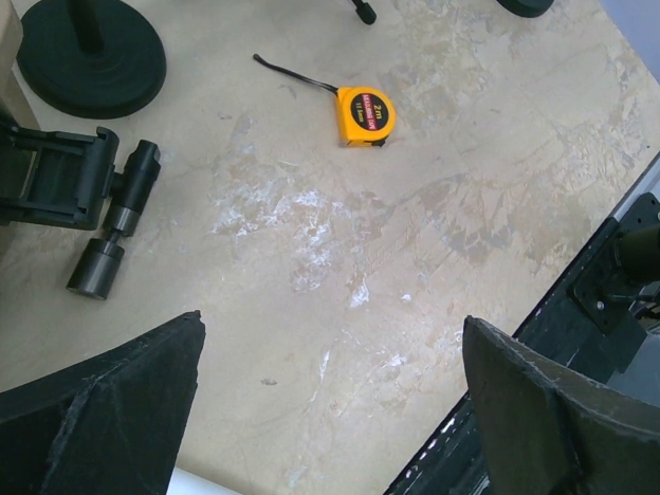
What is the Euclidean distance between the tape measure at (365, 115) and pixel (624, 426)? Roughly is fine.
40 centimetres
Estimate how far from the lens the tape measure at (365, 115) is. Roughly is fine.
44 centimetres
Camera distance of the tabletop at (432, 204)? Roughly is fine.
46 centimetres
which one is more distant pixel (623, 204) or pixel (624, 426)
pixel (623, 204)
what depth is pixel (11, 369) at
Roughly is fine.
33 centimetres
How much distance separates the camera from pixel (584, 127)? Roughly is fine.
55 centimetres
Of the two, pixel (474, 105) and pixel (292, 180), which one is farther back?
pixel (474, 105)
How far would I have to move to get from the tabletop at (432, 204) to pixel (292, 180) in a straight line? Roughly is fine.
15 centimetres
